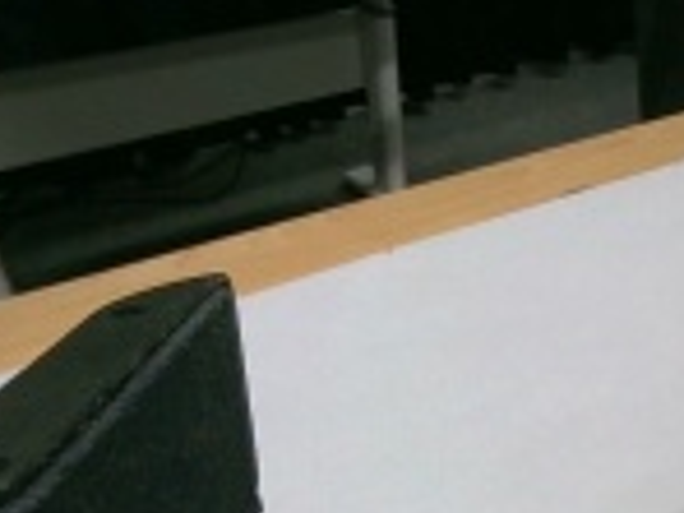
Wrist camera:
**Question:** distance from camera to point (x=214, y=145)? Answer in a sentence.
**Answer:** The distance from the camera to point (x=214, y=145) is 237.3 centimetres.

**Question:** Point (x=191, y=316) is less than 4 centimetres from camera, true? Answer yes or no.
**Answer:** No.

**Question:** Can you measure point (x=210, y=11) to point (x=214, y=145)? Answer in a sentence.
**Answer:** The straight-line distance between point (x=210, y=11) and point (x=214, y=145) is 30.0 centimetres.

